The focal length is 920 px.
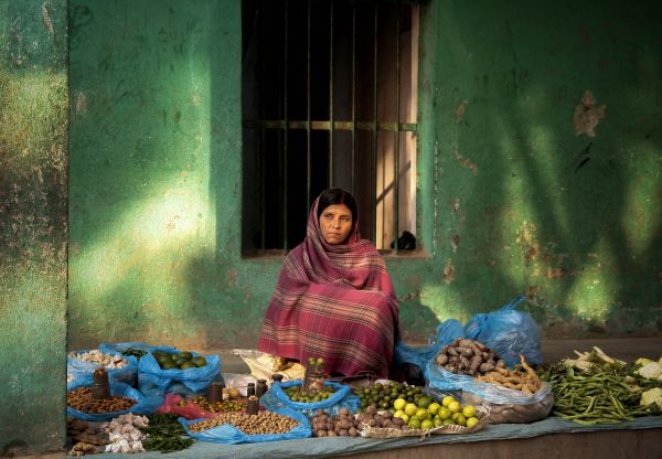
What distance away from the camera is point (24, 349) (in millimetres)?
4105

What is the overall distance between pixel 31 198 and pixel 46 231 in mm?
163

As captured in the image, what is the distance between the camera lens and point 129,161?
23.2 feet

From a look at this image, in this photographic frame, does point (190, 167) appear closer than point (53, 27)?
No

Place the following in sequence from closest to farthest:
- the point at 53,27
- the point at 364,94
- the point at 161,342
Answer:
the point at 53,27 → the point at 161,342 → the point at 364,94

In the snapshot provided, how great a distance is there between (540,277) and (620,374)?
96.3 inches

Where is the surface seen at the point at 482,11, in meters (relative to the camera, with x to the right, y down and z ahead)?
(1.27, -1.82, 7.70)

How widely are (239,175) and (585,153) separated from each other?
3.04 m

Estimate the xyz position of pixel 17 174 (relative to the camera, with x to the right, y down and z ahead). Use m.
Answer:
(-1.40, -0.24, 4.10)

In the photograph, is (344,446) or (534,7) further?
(534,7)

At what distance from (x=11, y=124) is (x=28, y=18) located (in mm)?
473

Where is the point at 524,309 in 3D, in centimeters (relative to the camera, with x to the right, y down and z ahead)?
(166, 69, 790)

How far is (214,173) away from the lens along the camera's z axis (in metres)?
7.27

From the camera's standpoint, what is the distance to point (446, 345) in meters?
5.45

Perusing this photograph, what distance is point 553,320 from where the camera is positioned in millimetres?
7965

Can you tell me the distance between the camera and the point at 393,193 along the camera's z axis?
8.48 metres

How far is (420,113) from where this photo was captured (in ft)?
25.8

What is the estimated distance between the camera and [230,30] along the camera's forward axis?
7.21 m

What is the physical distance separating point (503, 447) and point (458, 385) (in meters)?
0.45

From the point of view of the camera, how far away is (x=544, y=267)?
26.0 ft

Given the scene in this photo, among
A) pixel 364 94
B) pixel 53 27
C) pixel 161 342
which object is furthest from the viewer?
pixel 364 94

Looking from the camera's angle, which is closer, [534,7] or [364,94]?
[534,7]

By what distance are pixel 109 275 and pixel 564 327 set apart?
3.86 meters
